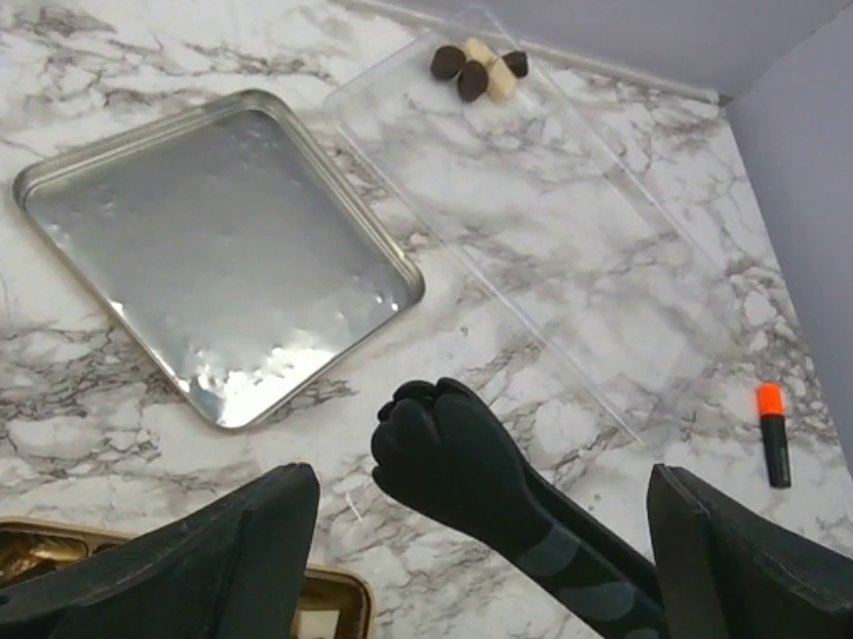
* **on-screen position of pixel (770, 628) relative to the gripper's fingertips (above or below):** below
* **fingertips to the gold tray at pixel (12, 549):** 24.9 cm
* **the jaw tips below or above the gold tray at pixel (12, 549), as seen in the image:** above
